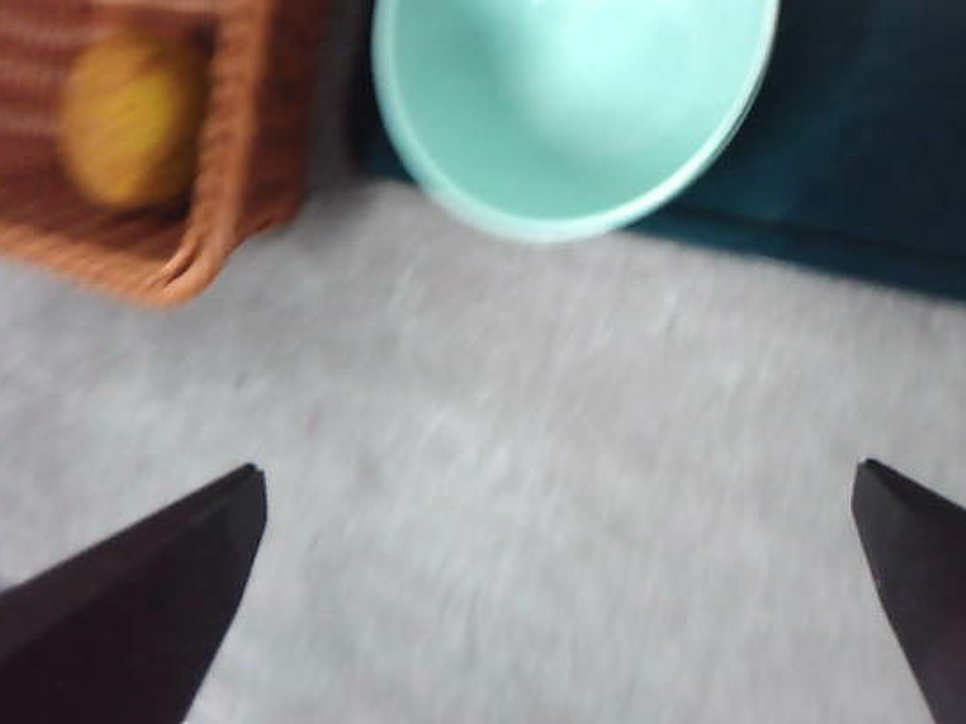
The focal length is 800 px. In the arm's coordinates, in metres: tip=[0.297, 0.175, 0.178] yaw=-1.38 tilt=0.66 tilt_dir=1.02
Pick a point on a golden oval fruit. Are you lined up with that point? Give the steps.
Golden oval fruit: at (134, 116)
Going straight down, the gripper lands at: (789, 415)
Gap right in the image: about -0.230 m
Gap up in the image: about 0.105 m
Image right, in the arm's axes = (cos(yaw), sin(yaw)) = (cos(-1.38), sin(-1.38)) = (0.190, -0.982)
Image up, in the arm's axes = (-sin(yaw), cos(yaw)) = (0.982, 0.190)
Move = gap right * image right + gap up * image up = -0.230 * (0.190, -0.982) + 0.105 * (0.982, 0.190) = (0.059, 0.246) m
New position = tip + move = (0.297, 0.175) + (0.059, 0.246) = (0.356, 0.421) m
Distance to move = sqrt(0.059^2 + 0.246^2) = 0.253 m
Lined up (within 0.02 m)? 0.253 >= 0.02, so no
